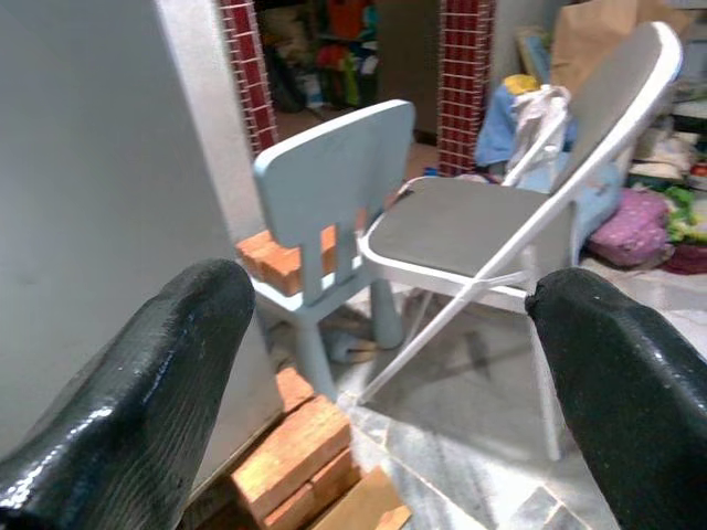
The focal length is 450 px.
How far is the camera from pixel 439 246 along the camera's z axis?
820 mm

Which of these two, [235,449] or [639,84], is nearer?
[639,84]

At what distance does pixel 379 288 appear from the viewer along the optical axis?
1071 millimetres

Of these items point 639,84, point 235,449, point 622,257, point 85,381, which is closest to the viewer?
point 85,381

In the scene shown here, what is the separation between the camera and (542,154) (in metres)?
0.96

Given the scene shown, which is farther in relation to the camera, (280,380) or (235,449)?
(280,380)

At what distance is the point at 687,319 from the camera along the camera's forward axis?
45.01 inches

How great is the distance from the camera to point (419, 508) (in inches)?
32.88

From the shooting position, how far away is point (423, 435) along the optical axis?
3.130ft

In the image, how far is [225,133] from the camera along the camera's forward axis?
37.07 inches

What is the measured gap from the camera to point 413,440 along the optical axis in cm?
94.7

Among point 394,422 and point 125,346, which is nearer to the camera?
point 125,346

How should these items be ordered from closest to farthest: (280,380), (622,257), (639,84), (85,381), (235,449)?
1. (85,381)
2. (639,84)
3. (235,449)
4. (280,380)
5. (622,257)

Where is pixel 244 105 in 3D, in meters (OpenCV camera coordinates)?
(-0.239, -0.333, 0.965)

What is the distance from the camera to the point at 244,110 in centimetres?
97.0

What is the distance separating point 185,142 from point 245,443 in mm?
494

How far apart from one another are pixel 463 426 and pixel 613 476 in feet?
3.17

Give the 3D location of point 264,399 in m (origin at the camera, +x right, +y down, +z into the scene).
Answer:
(-0.150, 0.236, 0.741)

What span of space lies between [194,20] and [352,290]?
0.62 meters

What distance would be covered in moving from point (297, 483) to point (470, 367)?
0.53 m

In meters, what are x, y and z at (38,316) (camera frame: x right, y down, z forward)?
(-0.318, 0.058, 0.442)

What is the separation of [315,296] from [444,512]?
1.562 feet

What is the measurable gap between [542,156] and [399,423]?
26.22 inches
